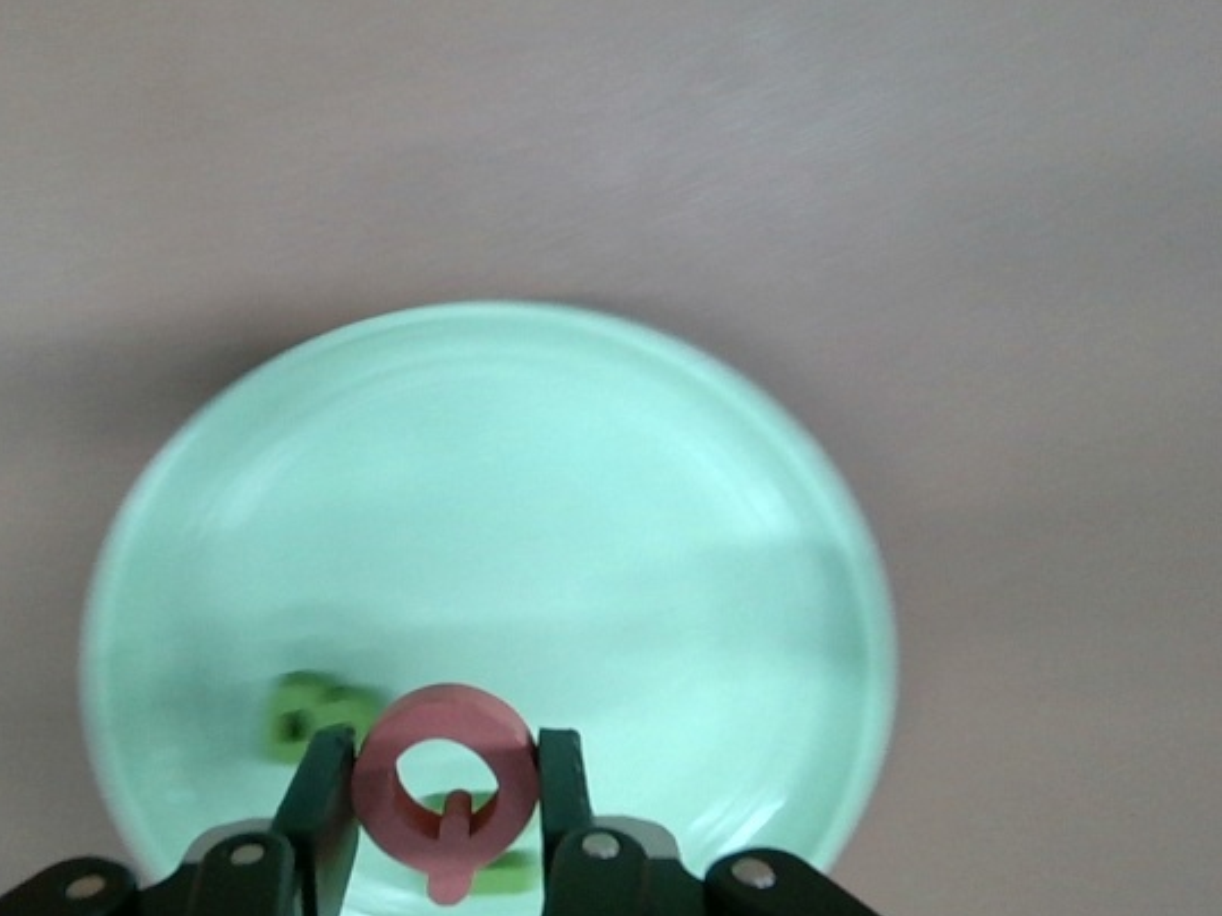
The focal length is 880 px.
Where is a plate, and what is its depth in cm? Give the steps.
Pixel: (533, 504)
Edge pixels: (91, 591), (882, 584)
Size in the image = √((882 - 91)² + (591 - 584)²) = 791 px
Actual size ≈ 19.3 cm
Distance from the camera = focal length × actual size / size in the image = 880 × 19.3 / 791 = 21.5 cm
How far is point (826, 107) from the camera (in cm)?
21.0
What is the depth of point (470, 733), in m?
0.149
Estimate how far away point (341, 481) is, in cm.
22.8
